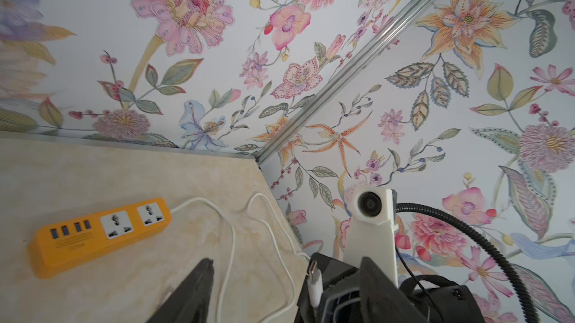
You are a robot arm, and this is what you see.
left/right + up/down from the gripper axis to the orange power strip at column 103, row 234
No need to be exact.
You'd move 25 centimeters to the left and 15 centimeters down.

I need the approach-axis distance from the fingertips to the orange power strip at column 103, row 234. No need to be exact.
Approximately 15 centimeters.

